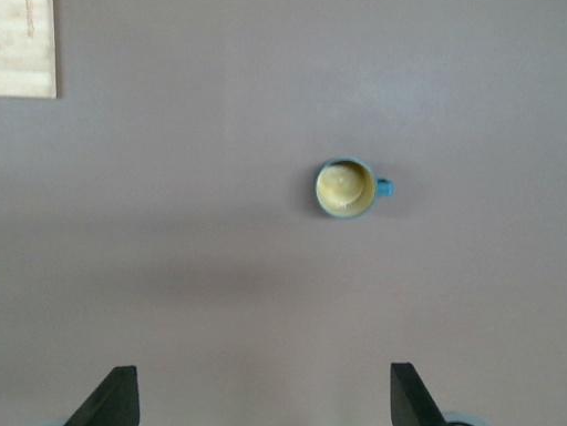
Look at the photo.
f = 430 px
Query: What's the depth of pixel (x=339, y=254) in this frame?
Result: Roughly 67.0 cm.
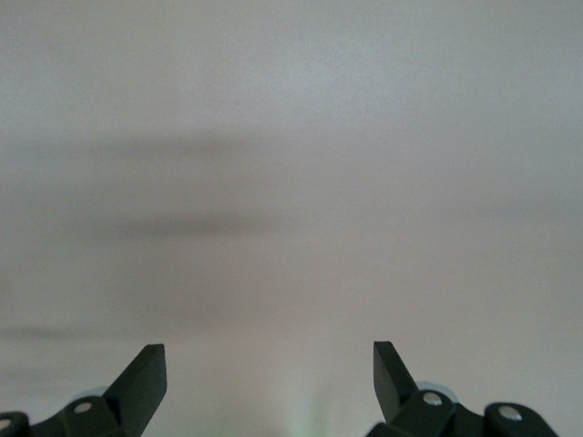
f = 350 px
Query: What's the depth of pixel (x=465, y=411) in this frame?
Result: Roughly 10.5 cm.
